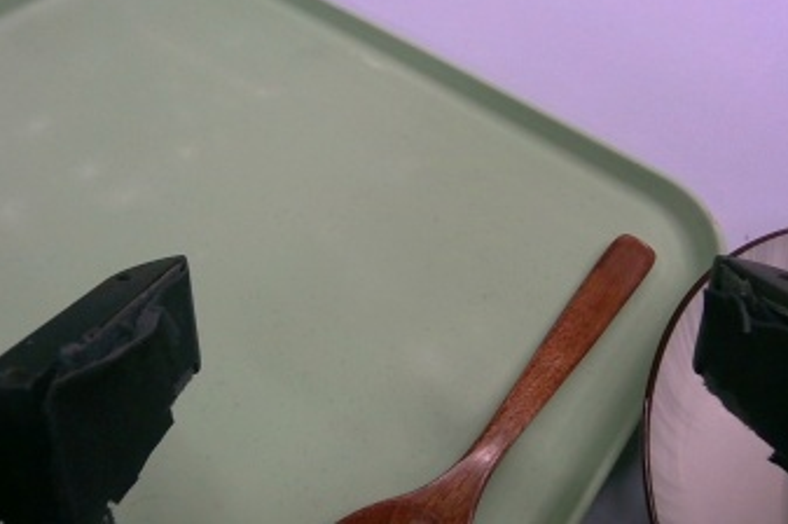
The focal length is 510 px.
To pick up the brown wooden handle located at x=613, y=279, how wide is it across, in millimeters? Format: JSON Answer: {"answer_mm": 12}
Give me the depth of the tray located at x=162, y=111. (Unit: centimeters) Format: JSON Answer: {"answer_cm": 24.1}
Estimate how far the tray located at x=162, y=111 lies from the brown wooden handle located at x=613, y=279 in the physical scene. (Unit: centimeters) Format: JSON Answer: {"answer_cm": 21.3}
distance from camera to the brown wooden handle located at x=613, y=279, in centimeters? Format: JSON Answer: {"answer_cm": 18.0}
